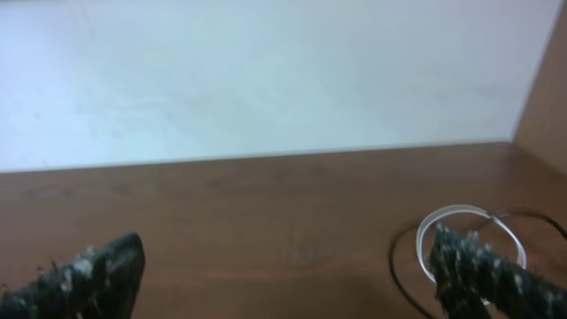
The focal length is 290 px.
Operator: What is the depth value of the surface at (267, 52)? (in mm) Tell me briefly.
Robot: The surface at (267, 52) sits 568 millimetres from the camera.
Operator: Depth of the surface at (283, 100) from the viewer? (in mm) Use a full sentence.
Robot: The estimated depth of the surface at (283, 100) from the camera is 615 millimetres.
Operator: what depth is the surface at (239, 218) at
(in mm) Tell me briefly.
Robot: The surface at (239, 218) is at a depth of 492 millimetres.
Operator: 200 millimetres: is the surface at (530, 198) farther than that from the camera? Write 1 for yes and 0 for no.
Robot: 1
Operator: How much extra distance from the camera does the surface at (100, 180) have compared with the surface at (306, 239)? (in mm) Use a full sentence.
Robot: The depth of the surface at (100, 180) minus the depth of the surface at (306, 239) comes out to 198 millimetres.
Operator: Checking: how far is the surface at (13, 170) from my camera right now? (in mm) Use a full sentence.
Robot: Measured from the camera, the surface at (13, 170) is 684 millimetres away.
